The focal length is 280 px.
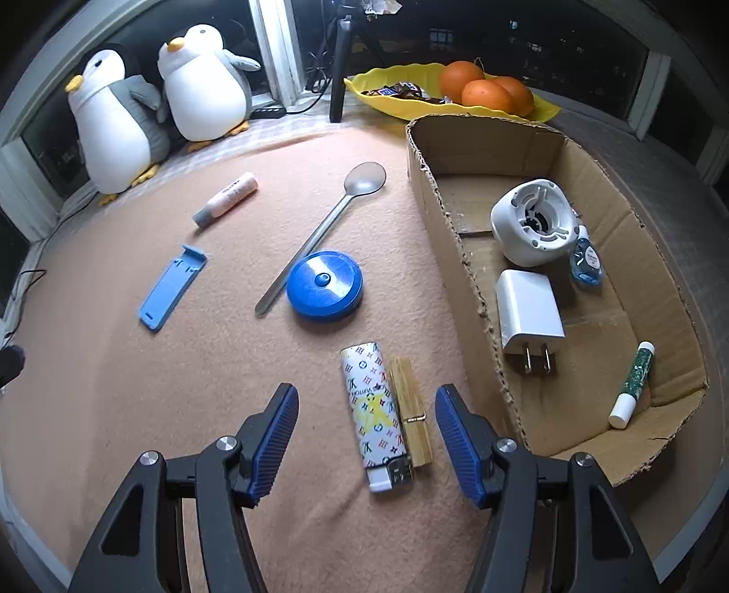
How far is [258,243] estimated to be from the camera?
21.2 centimetres

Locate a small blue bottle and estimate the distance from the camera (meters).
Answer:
[586,260], 0.160 meters

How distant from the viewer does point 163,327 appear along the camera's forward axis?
0.604 ft

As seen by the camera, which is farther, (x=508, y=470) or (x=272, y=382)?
(x=272, y=382)

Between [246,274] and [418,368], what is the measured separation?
0.467 feet

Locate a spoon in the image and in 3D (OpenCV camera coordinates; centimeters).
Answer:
[325,227], at (-3.1, -6.8, 20.7)

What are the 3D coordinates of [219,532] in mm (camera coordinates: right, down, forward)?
(-32, 47, 42)

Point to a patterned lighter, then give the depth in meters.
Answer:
(374, 415), 0.140 meters

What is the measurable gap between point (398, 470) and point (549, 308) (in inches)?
4.78

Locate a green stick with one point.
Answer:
(633, 386)

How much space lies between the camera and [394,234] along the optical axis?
0.20m

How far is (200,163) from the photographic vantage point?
11.71 inches

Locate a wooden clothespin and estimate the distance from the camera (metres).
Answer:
(412, 413), 0.137 metres

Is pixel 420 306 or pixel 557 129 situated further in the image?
pixel 557 129

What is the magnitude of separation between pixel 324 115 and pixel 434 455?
0.41 meters

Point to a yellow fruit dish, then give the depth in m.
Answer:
(541, 111), 0.268 m

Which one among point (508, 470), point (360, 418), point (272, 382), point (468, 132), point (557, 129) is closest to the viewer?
point (508, 470)

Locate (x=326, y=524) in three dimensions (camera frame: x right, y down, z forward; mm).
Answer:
(-22, 114, 123)

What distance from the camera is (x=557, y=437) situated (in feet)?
0.42

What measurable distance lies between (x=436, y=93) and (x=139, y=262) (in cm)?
46.2

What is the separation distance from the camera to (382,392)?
146mm

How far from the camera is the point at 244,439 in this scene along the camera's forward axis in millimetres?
78

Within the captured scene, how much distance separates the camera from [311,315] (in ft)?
0.55
